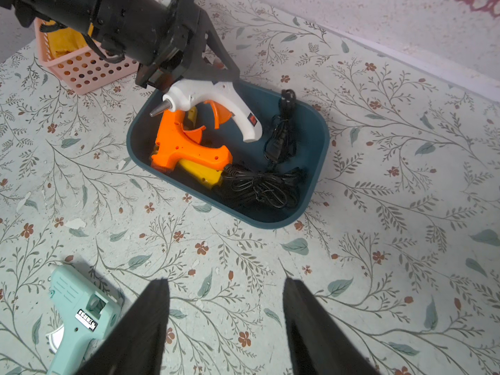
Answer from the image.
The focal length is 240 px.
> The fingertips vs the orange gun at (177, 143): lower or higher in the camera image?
Lower
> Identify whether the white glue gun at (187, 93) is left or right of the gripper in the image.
Left
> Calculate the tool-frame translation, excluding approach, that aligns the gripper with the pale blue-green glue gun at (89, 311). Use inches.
Left 6.2 inches, down 6.9 inches
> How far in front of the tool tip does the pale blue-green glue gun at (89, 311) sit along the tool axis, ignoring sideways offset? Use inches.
About 4.1 inches
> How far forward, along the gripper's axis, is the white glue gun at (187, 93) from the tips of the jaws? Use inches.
About 7.2 inches
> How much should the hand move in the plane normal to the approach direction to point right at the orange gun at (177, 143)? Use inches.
Left 2.7 inches, down 1.4 inches
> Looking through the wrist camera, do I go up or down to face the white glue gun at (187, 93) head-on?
Up
